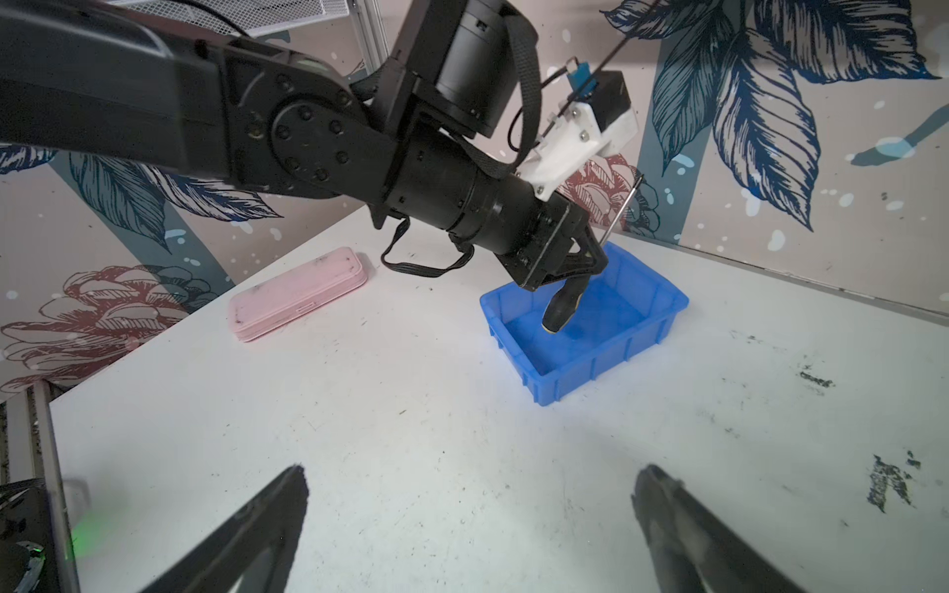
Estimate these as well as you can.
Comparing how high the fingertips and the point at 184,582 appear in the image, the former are higher.
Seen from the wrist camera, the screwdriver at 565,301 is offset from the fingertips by 9 centimeters to the right.
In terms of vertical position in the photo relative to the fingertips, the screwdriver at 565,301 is further up.
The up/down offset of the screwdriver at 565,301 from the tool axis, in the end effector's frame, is 6 centimeters down.
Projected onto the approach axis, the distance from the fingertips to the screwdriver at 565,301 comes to 22 centimeters.
